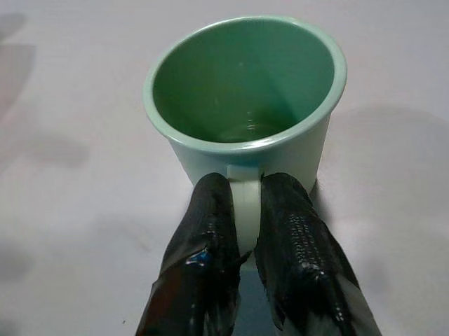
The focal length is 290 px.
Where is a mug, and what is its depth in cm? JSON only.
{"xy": [242, 96], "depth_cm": 16.7}
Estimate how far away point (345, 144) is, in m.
0.191
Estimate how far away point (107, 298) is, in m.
0.164
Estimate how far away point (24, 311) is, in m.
0.168
